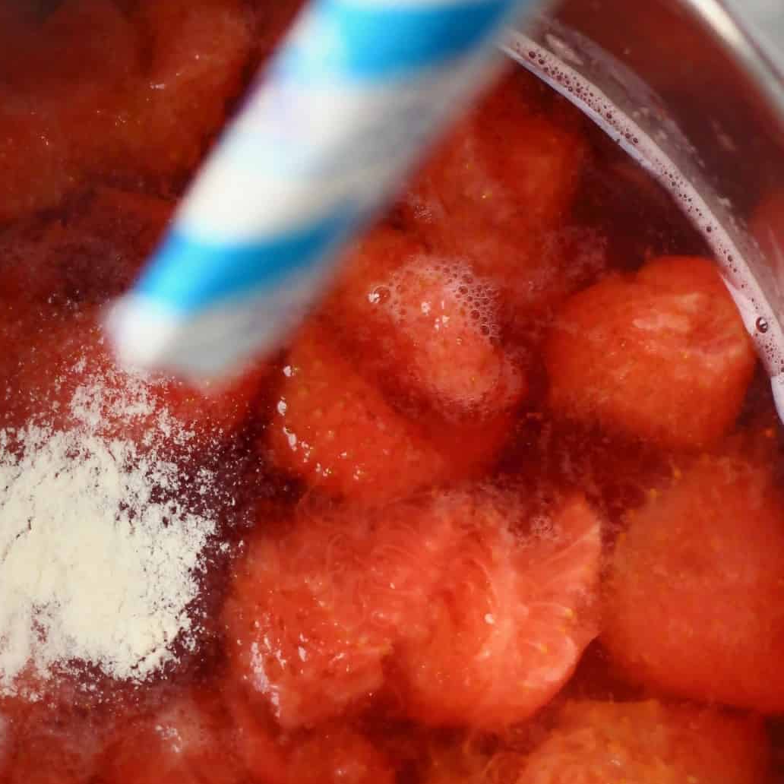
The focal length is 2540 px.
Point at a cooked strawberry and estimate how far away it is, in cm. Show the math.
Position in the image: (415, 610)
Edge pixels: (226, 621), (592, 594)
Span in pixels = √((592 − 226)² + (621 − 594)²) = 367 px
True span ≈ 4.0 cm
Depth = focal length × true span ÷ span in pixels = 2540 × 4.0 ÷ 367 = 27.7 cm
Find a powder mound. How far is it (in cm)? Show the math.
Position in the image: (84, 541)
Edge pixels: (36, 678), (143, 387)
Span in pixels = √((143 − 36)² + (678 − 387)²) = 310 px
True span ≈ 3.5 cm
Depth = focal length × true span ÷ span in pixels = 2540 × 3.5 ÷ 310 = 28.7 cm
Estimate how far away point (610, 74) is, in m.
0.29
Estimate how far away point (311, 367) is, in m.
0.28
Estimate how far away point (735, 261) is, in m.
0.29
